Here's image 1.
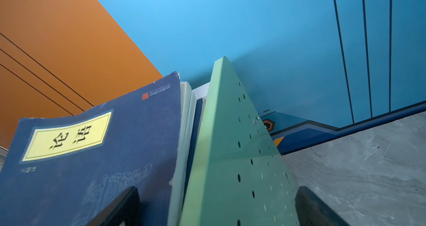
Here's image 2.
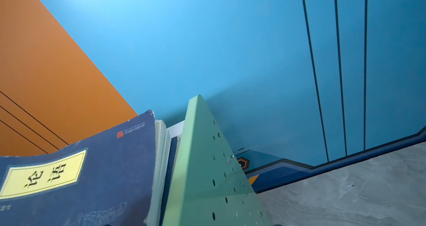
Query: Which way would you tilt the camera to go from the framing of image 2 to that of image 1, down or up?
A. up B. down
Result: B
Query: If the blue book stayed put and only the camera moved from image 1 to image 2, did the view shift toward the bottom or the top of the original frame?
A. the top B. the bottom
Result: A
